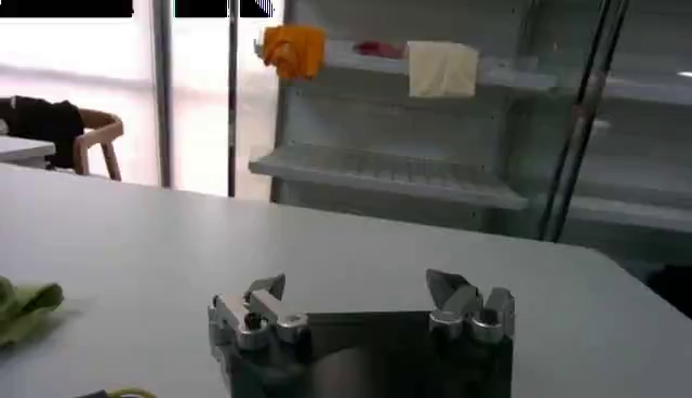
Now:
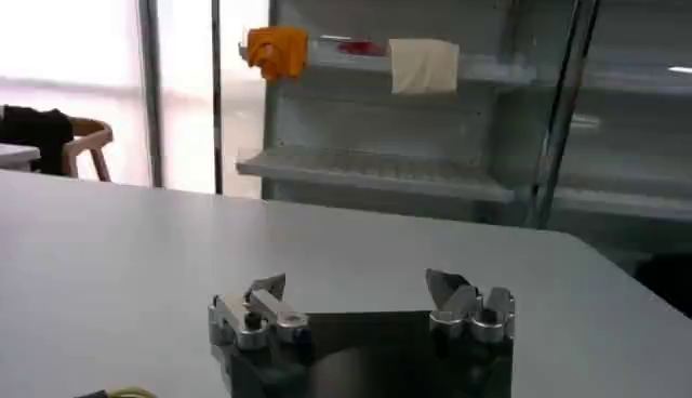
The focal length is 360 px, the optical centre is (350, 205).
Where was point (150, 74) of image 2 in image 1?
[162, 68]
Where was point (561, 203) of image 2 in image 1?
[577, 213]
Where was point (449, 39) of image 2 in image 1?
[467, 43]
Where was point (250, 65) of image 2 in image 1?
[266, 64]
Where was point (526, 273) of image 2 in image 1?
[554, 291]
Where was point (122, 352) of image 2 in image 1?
[156, 371]
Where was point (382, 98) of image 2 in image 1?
[397, 101]
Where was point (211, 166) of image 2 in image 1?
[220, 162]
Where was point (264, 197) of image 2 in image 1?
[273, 198]
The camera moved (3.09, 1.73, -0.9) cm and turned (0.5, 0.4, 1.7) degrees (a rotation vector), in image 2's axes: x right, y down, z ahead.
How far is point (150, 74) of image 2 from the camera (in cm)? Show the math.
Match in image 1: (162, 68)
Lens distortion: small
Without the rotation = (162, 68) rotated by (-0.5, -0.4, -1.7) degrees = (155, 77)
Parallax in x = 155 - 150 = 5 px, too small to triangulate
Estimated depth ≈ 174.7 cm
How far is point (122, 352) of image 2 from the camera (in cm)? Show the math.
Match in image 1: (156, 371)
Lens distortion: small
Without the rotation = (156, 371) rotated by (-0.5, -0.4, -1.7) degrees = (157, 381)
Parallax in x = 157 - 122 = 35 px
Pixels from centre = 157 - 350 = -193 px
Depth = (focal length · move right - pixels from centre · move ahead) / parallax = (360 · 3.09 - (-193) · (-0.9)) / 35 = (1112.4 - 173.7) / 35 = 938.7 / 35 = 26.8 cm
